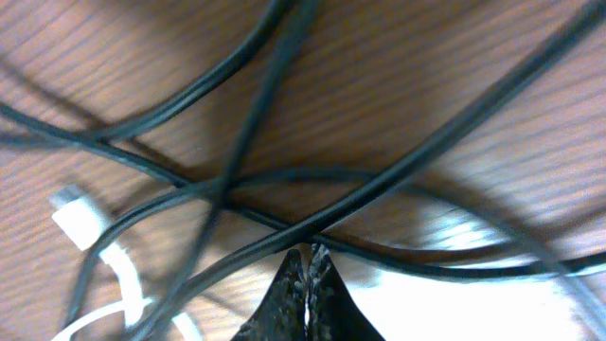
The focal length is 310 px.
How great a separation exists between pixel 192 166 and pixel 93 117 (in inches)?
1.53

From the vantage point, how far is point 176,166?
10.2cm

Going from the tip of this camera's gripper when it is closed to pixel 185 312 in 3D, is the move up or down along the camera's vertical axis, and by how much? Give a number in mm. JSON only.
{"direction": "down", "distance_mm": 19}

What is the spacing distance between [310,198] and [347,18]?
0.168 feet

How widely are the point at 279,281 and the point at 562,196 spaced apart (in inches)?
3.07

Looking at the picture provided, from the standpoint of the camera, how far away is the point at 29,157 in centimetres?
11.3

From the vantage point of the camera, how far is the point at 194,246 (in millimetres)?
107

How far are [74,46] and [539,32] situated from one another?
133mm

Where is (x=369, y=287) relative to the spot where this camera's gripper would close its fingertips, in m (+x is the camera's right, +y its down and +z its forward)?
(0.022, 0.003, 0.003)

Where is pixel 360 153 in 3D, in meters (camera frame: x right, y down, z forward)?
(0.017, -0.004, 0.089)

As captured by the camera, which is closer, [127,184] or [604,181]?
[604,181]

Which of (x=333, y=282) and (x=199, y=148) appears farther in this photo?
(x=199, y=148)

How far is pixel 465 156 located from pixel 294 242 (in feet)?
0.182

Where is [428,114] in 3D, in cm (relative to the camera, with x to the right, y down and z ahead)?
(3.5, -1.5, 8.2)

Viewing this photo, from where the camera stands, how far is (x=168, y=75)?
0.094 m

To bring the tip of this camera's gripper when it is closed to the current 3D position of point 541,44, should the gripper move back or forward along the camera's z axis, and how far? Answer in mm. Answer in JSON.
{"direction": "back", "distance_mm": 21}

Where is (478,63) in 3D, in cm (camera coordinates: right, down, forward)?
(4.5, -2.7, 7.7)

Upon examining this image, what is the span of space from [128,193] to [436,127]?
10.3 centimetres

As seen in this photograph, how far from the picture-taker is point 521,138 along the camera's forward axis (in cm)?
8.0

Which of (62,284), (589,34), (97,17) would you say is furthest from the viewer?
(62,284)

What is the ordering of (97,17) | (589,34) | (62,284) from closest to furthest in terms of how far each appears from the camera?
(589,34) < (97,17) < (62,284)

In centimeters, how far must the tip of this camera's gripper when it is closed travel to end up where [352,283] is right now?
1.8

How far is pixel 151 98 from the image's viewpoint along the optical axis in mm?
97

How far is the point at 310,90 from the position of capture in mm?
87

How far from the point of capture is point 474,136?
3.22 inches

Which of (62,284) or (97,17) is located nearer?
(97,17)

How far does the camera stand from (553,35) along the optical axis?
7.2cm
